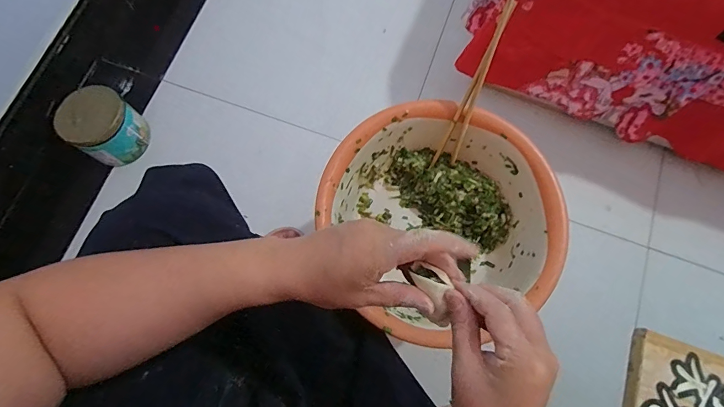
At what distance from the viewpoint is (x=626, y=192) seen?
38.42 inches

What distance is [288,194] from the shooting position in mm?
879

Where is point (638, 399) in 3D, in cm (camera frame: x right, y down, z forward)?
(21.6, 15.3, 31.1)

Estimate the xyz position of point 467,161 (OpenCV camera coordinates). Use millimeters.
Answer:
(151, -60, 568)

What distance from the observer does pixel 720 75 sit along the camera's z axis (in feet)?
2.22

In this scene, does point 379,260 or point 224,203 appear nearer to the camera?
point 379,260

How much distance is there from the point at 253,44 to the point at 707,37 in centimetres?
88.4

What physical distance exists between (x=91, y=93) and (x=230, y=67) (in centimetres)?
29.3

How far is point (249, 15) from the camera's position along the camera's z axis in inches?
37.96

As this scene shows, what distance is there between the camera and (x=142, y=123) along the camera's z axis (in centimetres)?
87.6

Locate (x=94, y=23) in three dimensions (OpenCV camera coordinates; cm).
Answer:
(-60.2, -40.3, 89.2)

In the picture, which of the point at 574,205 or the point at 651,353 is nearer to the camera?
the point at 651,353

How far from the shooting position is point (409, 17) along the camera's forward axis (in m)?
1.02

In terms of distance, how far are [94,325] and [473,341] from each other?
0.27 metres

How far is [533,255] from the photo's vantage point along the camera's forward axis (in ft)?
1.60

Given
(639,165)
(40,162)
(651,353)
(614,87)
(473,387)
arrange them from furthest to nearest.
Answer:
(639,165) → (40,162) → (614,87) → (651,353) → (473,387)

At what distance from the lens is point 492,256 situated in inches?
21.89

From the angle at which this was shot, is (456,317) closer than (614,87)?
Yes

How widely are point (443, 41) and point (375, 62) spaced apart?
185 mm

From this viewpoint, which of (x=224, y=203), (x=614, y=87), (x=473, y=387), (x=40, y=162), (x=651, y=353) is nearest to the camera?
(x=473, y=387)

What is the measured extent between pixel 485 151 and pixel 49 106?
905 millimetres

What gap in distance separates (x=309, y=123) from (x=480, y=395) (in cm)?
76.7

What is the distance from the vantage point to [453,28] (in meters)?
1.00
